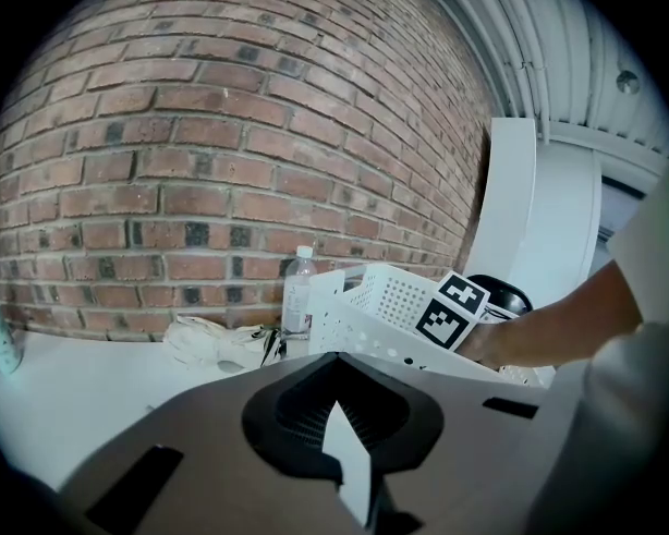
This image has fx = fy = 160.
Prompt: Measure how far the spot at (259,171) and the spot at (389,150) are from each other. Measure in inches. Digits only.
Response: 12.8

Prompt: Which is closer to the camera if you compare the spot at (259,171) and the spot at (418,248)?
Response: spot at (259,171)

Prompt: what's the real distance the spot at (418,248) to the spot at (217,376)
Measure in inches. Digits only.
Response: 26.9

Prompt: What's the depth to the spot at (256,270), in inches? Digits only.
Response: 12.2

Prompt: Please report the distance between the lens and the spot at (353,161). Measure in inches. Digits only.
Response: 13.0

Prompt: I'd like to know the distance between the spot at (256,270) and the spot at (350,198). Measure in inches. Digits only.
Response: 10.1

